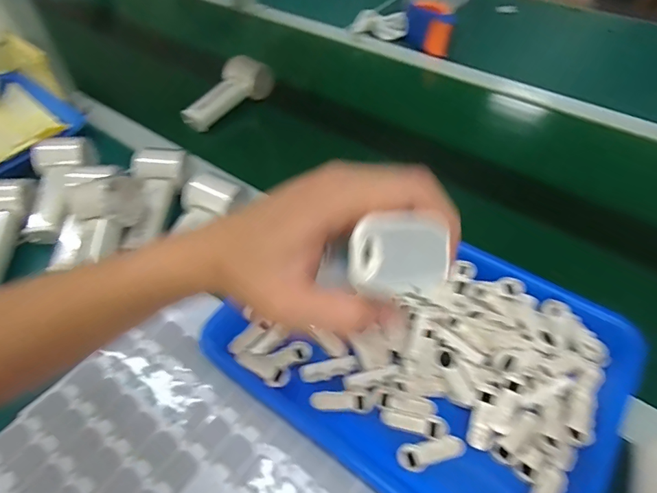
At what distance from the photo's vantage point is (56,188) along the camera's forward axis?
0.48 metres

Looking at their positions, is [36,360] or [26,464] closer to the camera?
[36,360]

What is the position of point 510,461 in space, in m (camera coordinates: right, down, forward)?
(0.144, 0.171, 0.345)

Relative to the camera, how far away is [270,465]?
13.55 inches

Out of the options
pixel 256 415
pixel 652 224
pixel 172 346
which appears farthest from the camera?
pixel 652 224

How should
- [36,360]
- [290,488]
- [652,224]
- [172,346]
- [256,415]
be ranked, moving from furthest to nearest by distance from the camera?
[652,224], [172,346], [256,415], [290,488], [36,360]

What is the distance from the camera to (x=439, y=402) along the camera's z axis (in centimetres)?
37.2

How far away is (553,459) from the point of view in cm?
34.0

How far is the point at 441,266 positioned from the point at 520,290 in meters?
0.29

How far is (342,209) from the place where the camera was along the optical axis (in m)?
0.19

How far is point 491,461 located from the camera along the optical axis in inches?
13.53

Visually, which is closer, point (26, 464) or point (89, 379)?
point (26, 464)

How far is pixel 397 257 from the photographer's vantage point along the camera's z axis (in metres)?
0.17

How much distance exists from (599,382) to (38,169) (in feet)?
2.18

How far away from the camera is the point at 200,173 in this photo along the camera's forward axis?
50.0 centimetres

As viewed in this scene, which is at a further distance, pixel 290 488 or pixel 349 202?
pixel 290 488

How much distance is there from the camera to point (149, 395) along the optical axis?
383mm

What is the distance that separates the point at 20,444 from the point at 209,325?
0.18 meters

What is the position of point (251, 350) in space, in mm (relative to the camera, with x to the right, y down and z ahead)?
(-72, 97, 397)

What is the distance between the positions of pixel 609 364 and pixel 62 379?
498 mm

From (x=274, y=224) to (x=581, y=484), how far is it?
0.31 m

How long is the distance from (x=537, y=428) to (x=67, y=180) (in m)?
0.56

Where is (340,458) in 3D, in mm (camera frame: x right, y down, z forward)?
(10, 172, 347)
